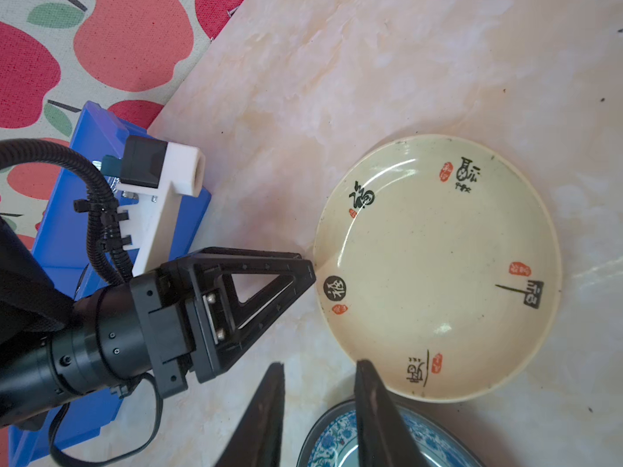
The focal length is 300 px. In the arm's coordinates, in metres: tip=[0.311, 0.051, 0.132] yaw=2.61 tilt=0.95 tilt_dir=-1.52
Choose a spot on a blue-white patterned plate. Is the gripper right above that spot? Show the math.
Blue-white patterned plate: at (327, 465)
Spot straight below the gripper: (428, 339)
Offset right in the image ≈ -0.076 m
Offset up in the image ≈ -0.080 m
Image right, in the arm's axes = (cos(yaw), sin(yaw)) = (cos(2.61), sin(2.61)) = (-0.862, 0.507)
Image up, in the arm's axes = (-sin(yaw), cos(yaw)) = (-0.507, -0.862)
Move = offset right × image right + offset up × image up = -0.076 × (-0.862, 0.507) + (-0.080) × (-0.507, -0.862) = (0.106, 0.030) m
Target = tip + move = (0.311, 0.051) + (0.106, 0.030) = (0.417, 0.081) m
Distance to move = √(0.106² + 0.030²) = 0.110 m
Lined up (within 0.02 m)? 0.110 ≥ 0.02, so no
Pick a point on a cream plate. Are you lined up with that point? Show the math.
Cream plate: at (438, 249)
Spot straight below the gripper: (428, 339)
Offset right in the image ≈ 0.012 m
Offset up in the image ≈ 0.052 m
Image right, in the arm's axes = (cos(yaw), sin(yaw)) = (cos(2.61), sin(2.61)) = (-0.862, 0.507)
Image up, in the arm's axes = (-sin(yaw), cos(yaw)) = (-0.507, -0.862)
Move = offset right × image right + offset up × image up = 0.012 × (-0.862, 0.507) + 0.052 × (-0.507, -0.862) = (-0.037, -0.039) m
Target = tip + move = (0.311, 0.051) + (-0.037, -0.039) = (0.274, 0.012) m
Distance to move = √((-0.037)² + (-0.039)²) = 0.054 m
Lined up (within 0.02 m)? 0.054 ≥ 0.02, so no
